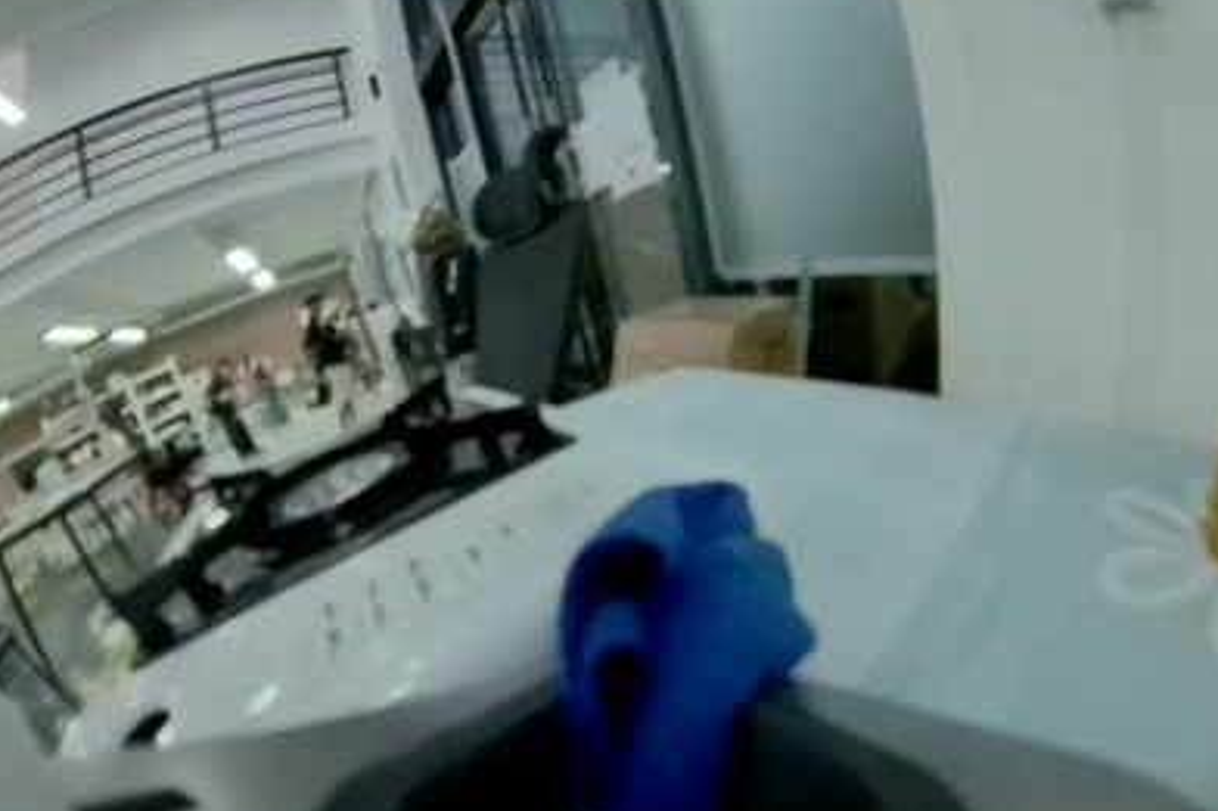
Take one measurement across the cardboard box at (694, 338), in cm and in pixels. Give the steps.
Actual span ~ 51.1 cm
Edges: (617, 343), (794, 333)
Apparent span = sqrt((794 - 617)**2 + (343 - 333)**2) = 177 px
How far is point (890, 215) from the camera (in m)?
1.102
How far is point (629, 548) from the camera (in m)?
0.099
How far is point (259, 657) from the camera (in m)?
0.111
